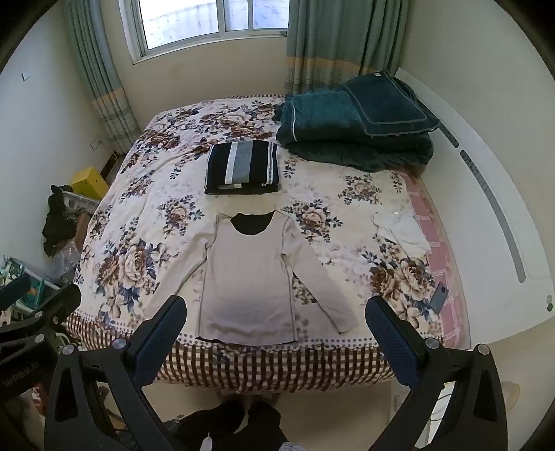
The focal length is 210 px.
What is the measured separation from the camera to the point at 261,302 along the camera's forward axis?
0.603 m

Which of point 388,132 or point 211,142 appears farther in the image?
point 211,142

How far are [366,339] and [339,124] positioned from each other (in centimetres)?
84.9

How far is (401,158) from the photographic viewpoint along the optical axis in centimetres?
81.8

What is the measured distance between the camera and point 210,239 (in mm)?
706

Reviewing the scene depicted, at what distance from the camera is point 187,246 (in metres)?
0.686

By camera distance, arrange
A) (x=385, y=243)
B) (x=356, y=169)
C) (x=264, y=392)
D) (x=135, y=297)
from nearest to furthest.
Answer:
(x=264, y=392) < (x=135, y=297) < (x=385, y=243) < (x=356, y=169)

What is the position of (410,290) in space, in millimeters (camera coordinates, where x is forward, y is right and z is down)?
(615, 463, 188)

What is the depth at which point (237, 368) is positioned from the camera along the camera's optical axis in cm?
50.9

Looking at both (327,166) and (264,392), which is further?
(327,166)

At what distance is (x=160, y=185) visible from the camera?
841 millimetres

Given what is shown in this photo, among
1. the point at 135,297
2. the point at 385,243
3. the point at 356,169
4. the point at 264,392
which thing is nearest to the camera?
the point at 264,392

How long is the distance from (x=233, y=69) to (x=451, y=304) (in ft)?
6.342

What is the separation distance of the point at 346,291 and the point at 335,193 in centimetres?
38.9

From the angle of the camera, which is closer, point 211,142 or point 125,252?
point 125,252

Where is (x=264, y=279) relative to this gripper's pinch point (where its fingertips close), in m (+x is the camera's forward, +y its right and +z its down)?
(0.509, -0.037, 0.096)

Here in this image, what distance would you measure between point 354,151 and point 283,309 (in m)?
0.763

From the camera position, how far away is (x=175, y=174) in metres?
0.868

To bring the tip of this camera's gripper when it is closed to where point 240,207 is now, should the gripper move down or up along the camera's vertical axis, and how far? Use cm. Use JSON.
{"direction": "up", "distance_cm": 14.0}

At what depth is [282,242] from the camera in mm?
703

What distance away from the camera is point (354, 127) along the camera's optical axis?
2.697ft

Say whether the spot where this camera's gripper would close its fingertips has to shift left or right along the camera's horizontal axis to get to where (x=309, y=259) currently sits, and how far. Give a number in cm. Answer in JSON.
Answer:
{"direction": "right", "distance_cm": 10.6}

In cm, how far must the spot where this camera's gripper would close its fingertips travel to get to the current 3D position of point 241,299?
51.1

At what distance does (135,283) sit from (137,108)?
1663 mm

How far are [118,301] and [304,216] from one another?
0.752 metres

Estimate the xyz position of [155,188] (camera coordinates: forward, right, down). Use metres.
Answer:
(0.834, -0.542, -0.211)

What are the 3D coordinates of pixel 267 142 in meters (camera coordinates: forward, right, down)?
(0.884, -0.036, -0.412)
